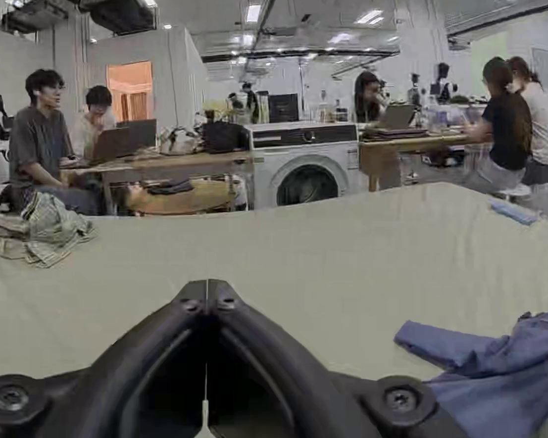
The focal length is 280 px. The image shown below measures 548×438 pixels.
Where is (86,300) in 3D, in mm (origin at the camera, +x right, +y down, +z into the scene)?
(-374, 192, 493)

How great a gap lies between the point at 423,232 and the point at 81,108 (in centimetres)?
631.5

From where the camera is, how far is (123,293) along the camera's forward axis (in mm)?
536

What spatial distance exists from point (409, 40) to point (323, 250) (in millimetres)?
6953

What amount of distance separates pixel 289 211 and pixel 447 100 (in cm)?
402.0

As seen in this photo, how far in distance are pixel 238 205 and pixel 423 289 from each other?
1.284 meters

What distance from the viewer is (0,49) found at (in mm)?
2582

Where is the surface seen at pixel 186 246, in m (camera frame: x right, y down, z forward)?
(-0.244, 0.084, 0.783)

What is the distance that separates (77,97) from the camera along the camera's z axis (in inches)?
175.13

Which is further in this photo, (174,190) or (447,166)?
(447,166)

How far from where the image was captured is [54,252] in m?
0.620

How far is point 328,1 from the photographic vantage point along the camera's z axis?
719.1cm

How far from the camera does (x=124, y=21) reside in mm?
4061

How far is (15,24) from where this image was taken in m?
2.778

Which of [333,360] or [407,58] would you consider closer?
[333,360]

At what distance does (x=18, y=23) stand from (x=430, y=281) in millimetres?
6699

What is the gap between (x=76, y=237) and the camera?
715 millimetres

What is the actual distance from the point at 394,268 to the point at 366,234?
203 mm

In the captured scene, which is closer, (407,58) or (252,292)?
(252,292)

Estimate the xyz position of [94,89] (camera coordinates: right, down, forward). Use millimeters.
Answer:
(-1329, -947, 1650)

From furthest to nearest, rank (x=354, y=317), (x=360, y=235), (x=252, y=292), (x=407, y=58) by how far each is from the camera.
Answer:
1. (x=407, y=58)
2. (x=360, y=235)
3. (x=252, y=292)
4. (x=354, y=317)

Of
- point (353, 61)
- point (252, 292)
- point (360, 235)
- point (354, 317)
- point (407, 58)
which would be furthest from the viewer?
point (353, 61)

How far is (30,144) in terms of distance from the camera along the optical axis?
3.706 ft
